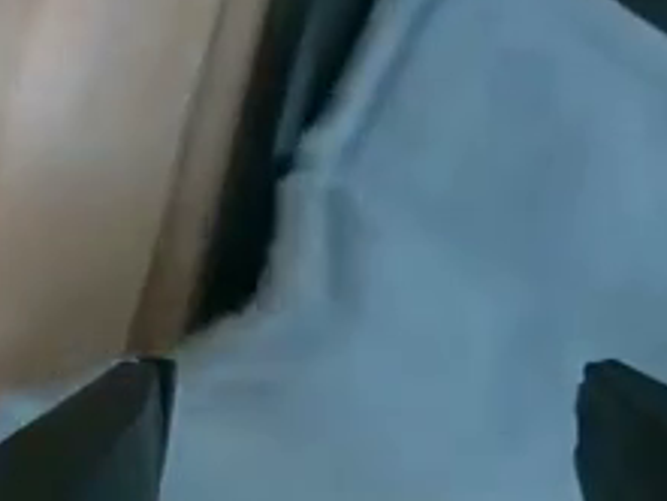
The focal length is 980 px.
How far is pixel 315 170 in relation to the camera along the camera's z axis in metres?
0.19

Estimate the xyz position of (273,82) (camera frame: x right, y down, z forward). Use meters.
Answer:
(-0.012, -0.032, 0.188)

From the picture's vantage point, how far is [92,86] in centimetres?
19.0

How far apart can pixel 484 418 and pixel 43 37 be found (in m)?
0.11

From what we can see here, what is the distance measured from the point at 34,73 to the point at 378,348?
0.09 m

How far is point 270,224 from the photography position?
0.626 ft

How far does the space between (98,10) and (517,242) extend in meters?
0.10

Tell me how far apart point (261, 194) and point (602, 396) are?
0.334 ft

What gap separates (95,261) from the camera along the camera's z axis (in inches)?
7.71

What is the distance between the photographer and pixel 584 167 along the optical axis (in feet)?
0.66

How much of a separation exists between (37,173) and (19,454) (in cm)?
12.2

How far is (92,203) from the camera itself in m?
0.19

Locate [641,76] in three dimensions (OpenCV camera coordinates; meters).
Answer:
(0.062, -0.035, 0.200)

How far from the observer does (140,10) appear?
18.9cm

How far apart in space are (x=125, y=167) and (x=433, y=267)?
0.06 m

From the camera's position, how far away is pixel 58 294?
196mm

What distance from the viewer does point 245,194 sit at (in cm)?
19.0

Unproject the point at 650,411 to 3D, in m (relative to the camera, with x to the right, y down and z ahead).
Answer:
(0.029, 0.015, 0.092)
